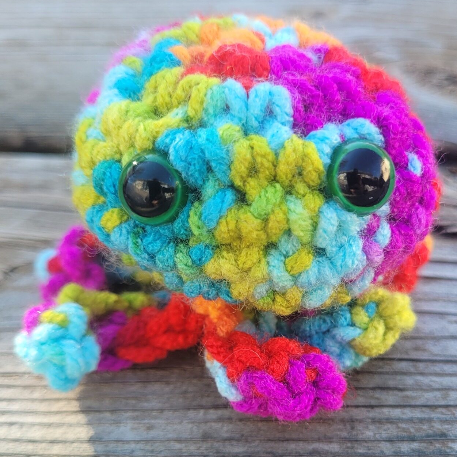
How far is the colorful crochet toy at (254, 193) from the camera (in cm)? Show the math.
Edges: (39, 256), (430, 254)
Actual span ≈ 9.4 cm
Span in pixels = √((430 − 39)² + (256 − 254)²) = 391 px
Focal length ≈ 700 px
Depth = focal length × actual span ÷ span in pixels = 700 × 9.4 ÷ 391 = 16.8 cm
